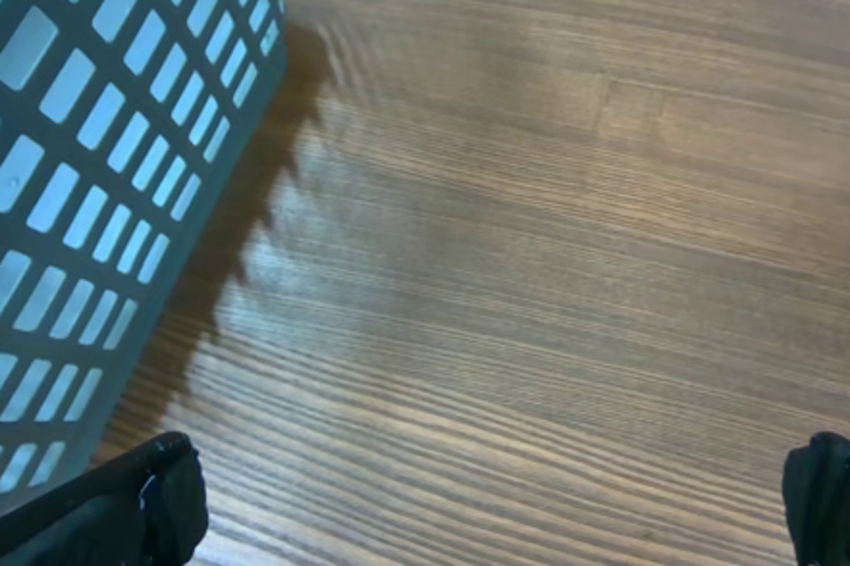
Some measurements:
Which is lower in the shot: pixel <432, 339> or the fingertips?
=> The fingertips.
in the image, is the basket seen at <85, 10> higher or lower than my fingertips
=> Higher.
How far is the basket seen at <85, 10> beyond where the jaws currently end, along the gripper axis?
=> 0.162 metres.
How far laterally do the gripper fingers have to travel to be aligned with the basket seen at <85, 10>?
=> Left by 0.148 metres.
